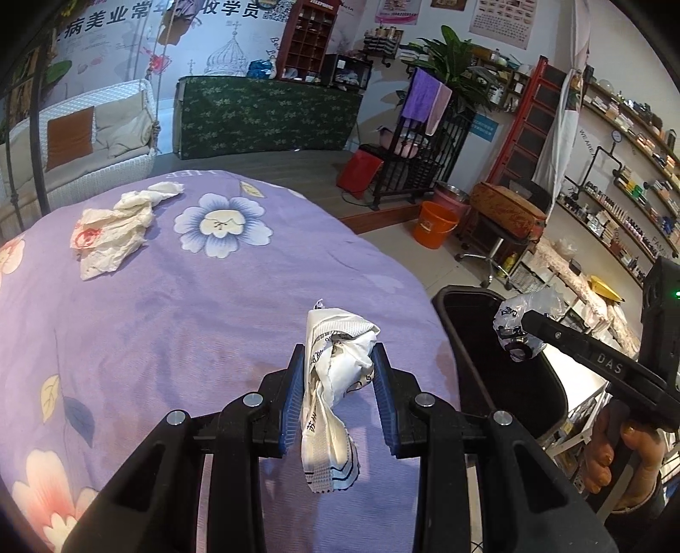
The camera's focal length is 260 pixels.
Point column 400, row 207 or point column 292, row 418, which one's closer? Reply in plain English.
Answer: Between point column 292, row 418 and point column 400, row 207, the lens is nearest to point column 292, row 418.
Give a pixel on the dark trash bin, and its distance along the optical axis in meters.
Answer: column 505, row 374, 0.41 m
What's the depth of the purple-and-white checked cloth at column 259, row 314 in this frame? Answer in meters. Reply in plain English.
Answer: I can't tell, because I don't see any purple-and-white checked cloth.
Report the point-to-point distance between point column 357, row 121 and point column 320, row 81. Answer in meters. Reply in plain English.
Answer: Point column 320, row 81 lies at a distance from point column 357, row 121 of about 0.67 m.
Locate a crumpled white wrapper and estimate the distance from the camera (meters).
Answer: column 336, row 383, 0.10 m
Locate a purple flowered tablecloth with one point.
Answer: column 169, row 305
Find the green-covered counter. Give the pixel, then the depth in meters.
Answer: column 263, row 118, 1.91 m
